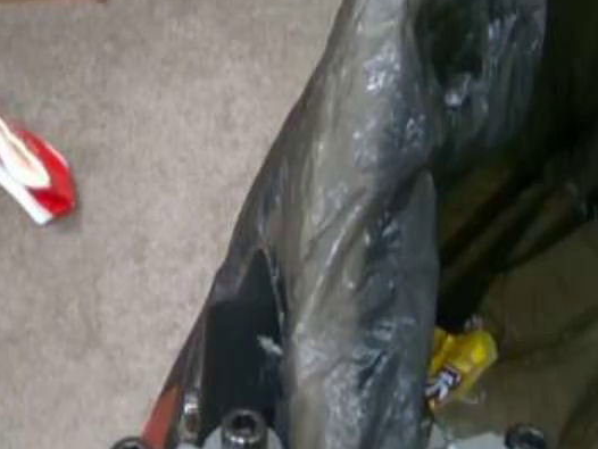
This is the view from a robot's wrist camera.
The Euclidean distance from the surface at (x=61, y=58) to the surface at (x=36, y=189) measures 27 cm.
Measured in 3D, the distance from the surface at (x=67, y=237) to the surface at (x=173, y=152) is 16 cm.
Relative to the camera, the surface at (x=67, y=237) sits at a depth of 61 cm.
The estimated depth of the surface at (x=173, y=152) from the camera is 70 cm.
